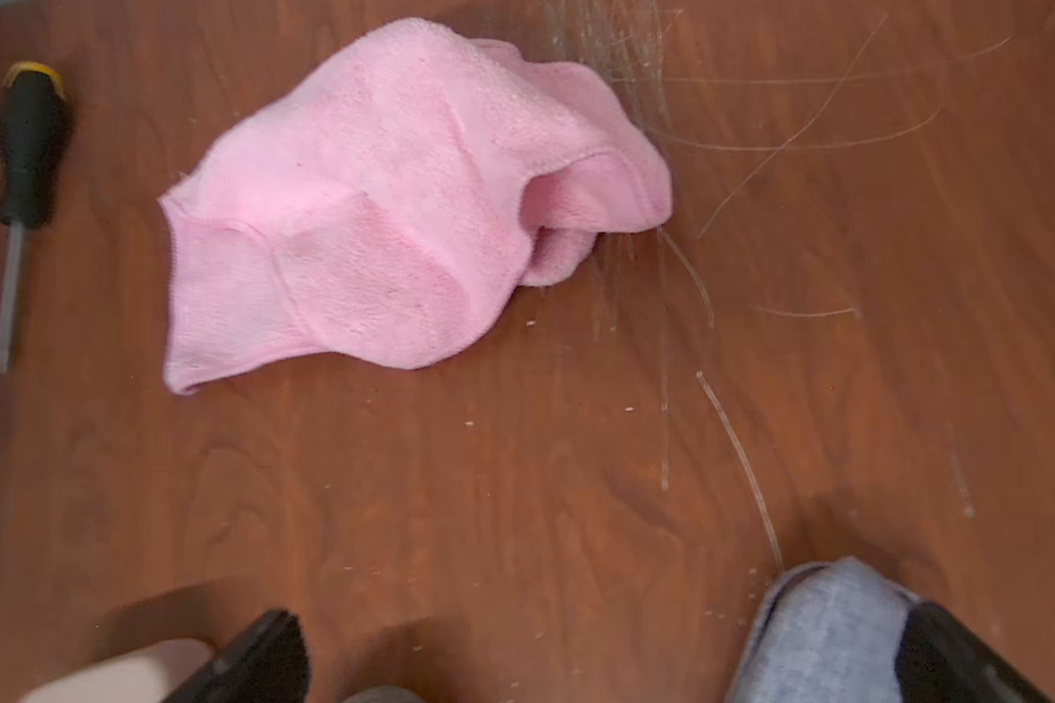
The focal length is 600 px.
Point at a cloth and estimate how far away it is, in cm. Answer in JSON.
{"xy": [440, 170], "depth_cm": 22.9}
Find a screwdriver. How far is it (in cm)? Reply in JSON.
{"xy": [36, 114], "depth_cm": 32.3}
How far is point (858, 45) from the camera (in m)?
0.27
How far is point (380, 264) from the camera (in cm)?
24.4
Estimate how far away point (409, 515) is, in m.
0.25
